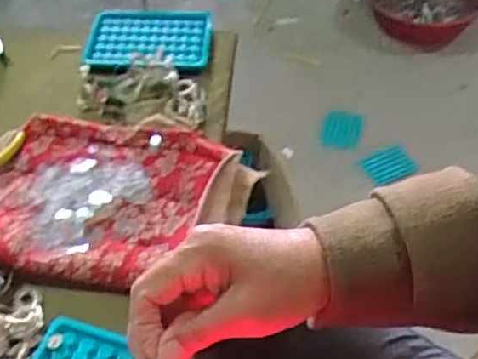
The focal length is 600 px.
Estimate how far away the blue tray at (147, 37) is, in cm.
65.5
